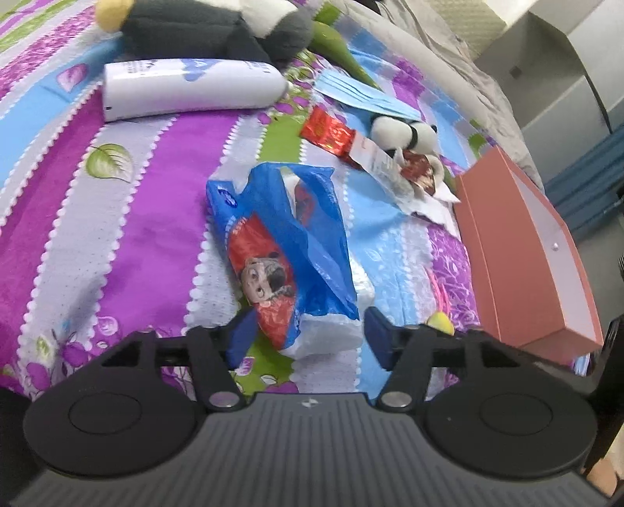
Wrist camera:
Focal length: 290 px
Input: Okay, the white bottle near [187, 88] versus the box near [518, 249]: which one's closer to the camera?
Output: The white bottle
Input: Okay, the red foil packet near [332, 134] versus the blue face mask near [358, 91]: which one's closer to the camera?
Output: The red foil packet
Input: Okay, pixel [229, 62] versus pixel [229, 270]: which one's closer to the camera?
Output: Pixel [229, 270]
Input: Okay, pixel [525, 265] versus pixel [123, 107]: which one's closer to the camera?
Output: Pixel [123, 107]
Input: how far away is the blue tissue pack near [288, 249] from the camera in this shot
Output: 0.198 m
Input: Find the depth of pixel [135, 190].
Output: 0.196 m
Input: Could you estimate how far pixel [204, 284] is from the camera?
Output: 0.196 m
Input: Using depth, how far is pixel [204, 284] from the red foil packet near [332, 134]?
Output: 0.250 m
